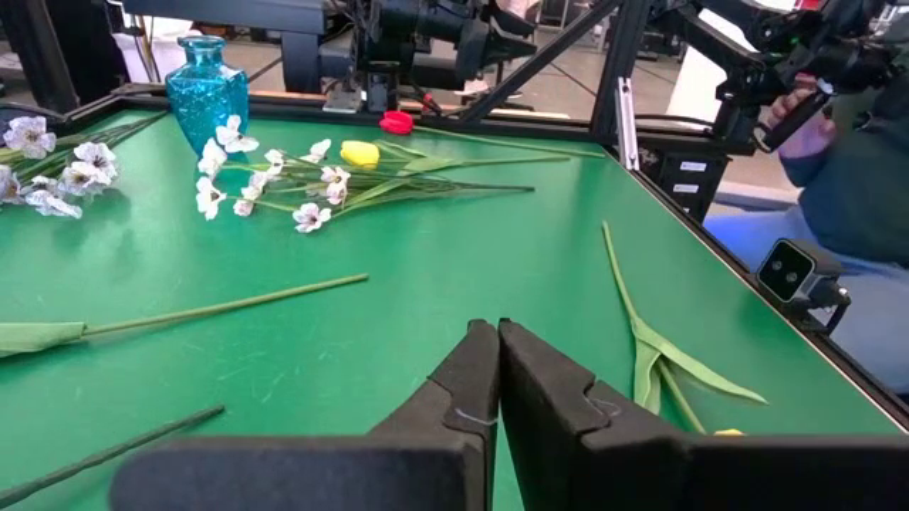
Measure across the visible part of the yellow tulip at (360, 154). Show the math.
True size ≈ 4.2 cm
Opposite edges: (342, 151), (378, 157)
Size in pixels = √((378 − 342)² + (157 − 151)²) = 36 px
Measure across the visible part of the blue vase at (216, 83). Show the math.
True size ≈ 8.3 cm
Opposite edges: (172, 105), (242, 71)
Size in pixels = √((242 − 172)² + (105 − 71)²) = 78 px
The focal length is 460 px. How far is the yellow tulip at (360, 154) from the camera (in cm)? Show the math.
Distance from the camera = focal length × true size ÷ size in pixels = 460 × 4.2 ÷ 36 = 53.7 cm
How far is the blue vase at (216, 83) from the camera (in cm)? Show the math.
Distance from the camera = focal length × true size ÷ size in pixels = 460 × 8.3 ÷ 78 = 48.9 cm
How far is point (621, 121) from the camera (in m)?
0.695
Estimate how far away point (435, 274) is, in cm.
37.9
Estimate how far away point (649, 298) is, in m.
0.384
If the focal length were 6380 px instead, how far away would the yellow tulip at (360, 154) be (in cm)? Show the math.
Distance from the camera = focal length × true size ÷ size in pixels = 6380 × 4.2 ÷ 36 = 744.3 cm
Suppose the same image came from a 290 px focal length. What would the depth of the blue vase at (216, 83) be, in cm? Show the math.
Distance from the camera = focal length × true size ÷ size in pixels = 290 × 8.3 ÷ 78 = 30.9 cm
